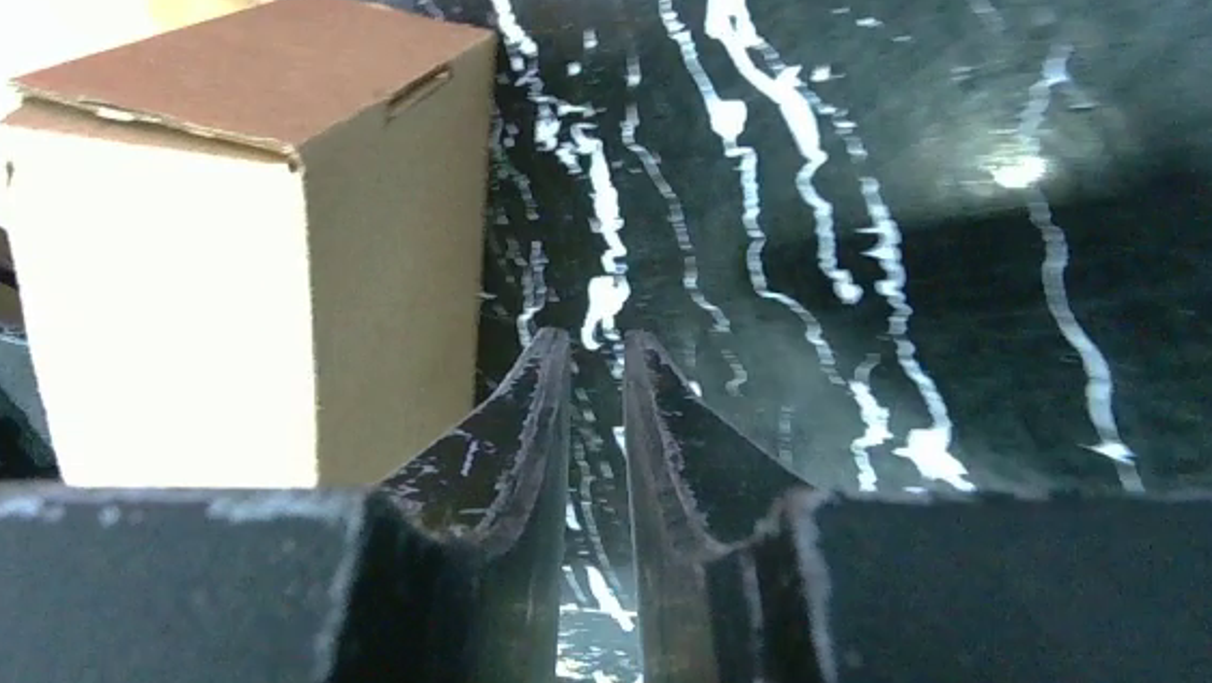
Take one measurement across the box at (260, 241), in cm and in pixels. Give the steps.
True size ≈ 10.2 cm
Edges: (11, 241), (481, 241)
Size in the image = 481 - 11 = 470 px
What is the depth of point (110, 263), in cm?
13.5
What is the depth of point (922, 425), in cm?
14.2
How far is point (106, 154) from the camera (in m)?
0.125
